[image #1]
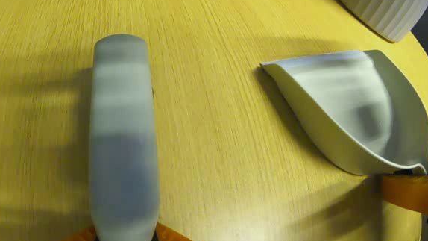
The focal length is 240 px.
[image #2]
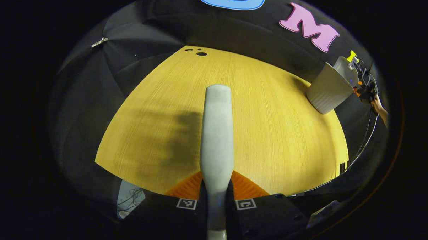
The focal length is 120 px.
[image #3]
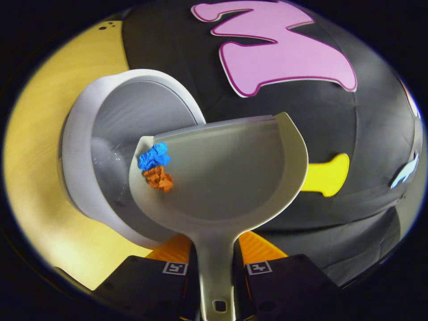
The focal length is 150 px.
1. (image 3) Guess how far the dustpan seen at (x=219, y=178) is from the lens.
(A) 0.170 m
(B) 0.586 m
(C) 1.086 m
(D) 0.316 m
A
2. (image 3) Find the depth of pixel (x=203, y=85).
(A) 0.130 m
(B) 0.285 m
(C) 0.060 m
B
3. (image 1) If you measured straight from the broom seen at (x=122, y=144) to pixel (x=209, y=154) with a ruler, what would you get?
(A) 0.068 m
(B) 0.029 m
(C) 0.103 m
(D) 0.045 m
C
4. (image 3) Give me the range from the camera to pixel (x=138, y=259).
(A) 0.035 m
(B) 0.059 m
B
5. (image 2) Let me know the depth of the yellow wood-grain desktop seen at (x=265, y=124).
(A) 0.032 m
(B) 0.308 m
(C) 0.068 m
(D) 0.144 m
B
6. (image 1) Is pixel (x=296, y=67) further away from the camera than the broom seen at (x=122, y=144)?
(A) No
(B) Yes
B
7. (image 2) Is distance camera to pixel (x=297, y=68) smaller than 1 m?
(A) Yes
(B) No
A
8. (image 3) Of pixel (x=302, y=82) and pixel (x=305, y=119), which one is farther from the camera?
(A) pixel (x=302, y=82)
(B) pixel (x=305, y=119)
B
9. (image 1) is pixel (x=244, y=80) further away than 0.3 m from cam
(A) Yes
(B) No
B
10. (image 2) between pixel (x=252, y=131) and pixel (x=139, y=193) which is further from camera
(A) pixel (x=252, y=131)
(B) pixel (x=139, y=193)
B
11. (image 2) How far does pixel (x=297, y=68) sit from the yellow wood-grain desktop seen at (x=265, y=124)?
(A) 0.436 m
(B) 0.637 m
B
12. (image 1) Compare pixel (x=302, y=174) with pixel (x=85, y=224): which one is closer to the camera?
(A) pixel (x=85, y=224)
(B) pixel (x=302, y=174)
A
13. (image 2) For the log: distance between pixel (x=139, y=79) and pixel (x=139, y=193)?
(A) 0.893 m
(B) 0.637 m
A
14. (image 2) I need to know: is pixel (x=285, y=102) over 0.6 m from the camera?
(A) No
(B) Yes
A
